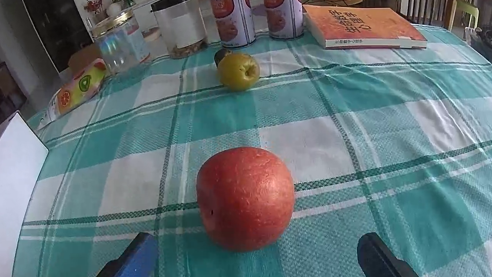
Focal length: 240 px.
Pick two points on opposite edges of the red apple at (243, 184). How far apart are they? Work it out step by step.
True span ≈ 6.2 cm
Edge pixels: (235, 148), (258, 249)
Span in the image = √((258 - 235)² + (249 - 148)²) = 104 px
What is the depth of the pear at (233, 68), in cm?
28.0
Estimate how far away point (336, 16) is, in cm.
34.8
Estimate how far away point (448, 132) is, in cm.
19.4
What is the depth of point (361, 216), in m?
0.17
